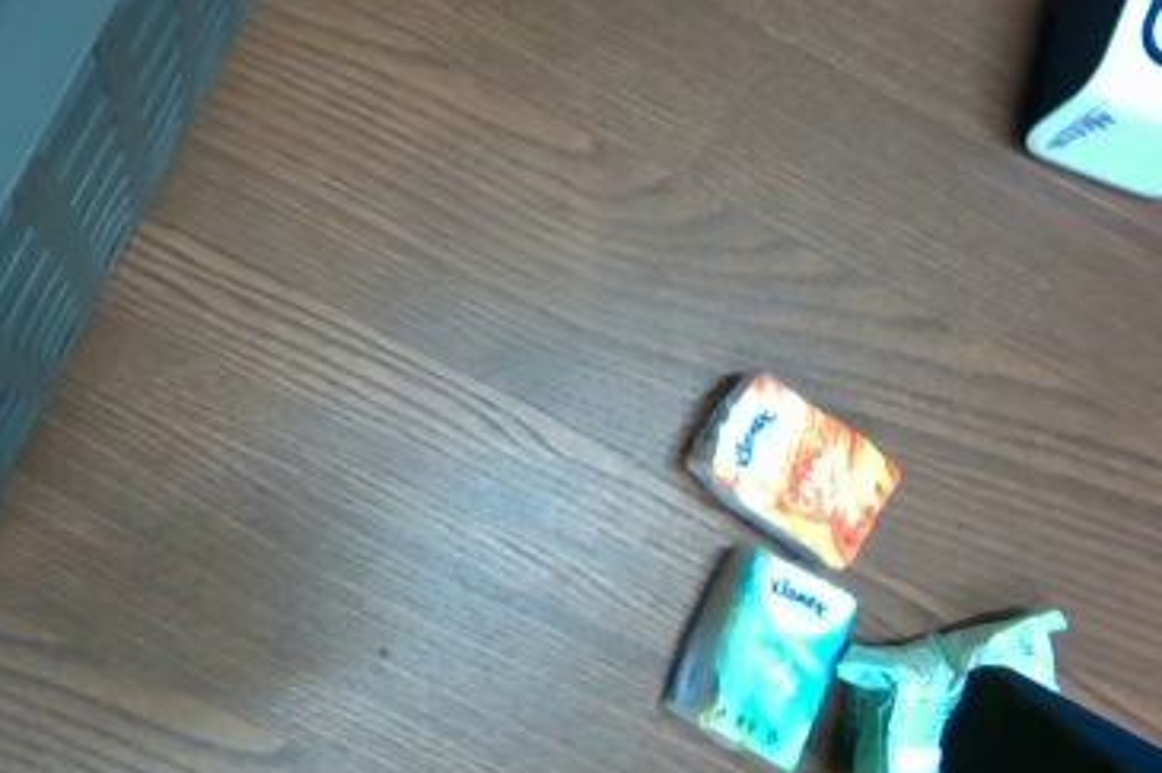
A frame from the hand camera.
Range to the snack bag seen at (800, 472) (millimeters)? 422mm
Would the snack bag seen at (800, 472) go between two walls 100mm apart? yes
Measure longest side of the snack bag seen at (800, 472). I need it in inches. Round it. 3in
